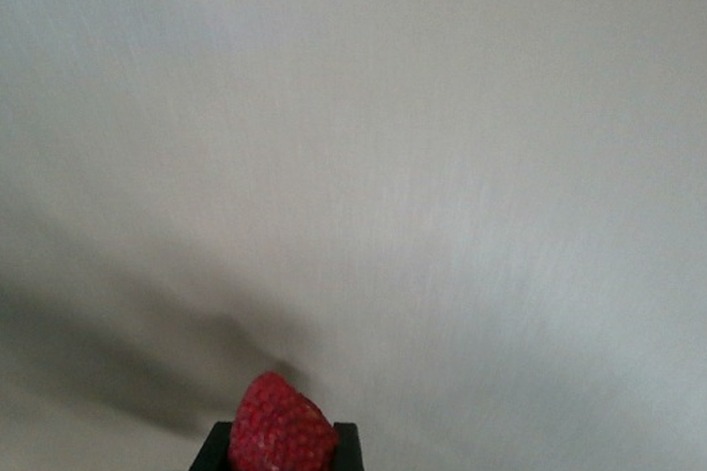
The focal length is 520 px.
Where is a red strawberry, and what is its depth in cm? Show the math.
Location: (282, 440)
Endpoints: (230, 431), (335, 466)
Apparent size = sqrt((335 - 230)^2 + (466 - 431)^2) = 111 px
Actual size: about 2.9 cm
Distance from the camera = focal length * actual size / apparent size = 520 * 2.9 / 111 = 13.6 cm
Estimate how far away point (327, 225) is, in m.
0.16
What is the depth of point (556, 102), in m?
0.16
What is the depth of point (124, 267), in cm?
15.2
